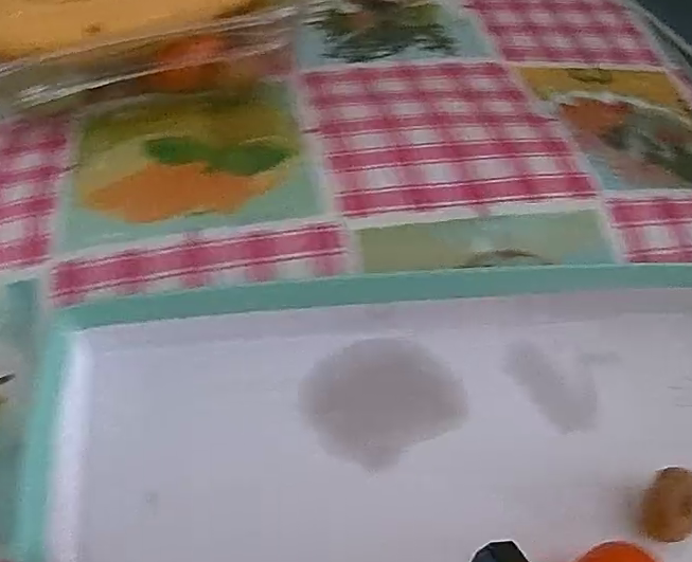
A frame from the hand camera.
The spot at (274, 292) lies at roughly 226 mm from the camera.
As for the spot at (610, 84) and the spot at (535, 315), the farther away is the spot at (610, 84).
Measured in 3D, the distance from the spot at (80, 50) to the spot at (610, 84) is 295 mm.
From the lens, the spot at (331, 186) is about 284 mm away.
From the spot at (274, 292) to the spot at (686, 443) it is 168 mm.
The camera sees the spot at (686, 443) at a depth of 223 mm.
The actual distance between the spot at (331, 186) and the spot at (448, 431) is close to 119 mm.
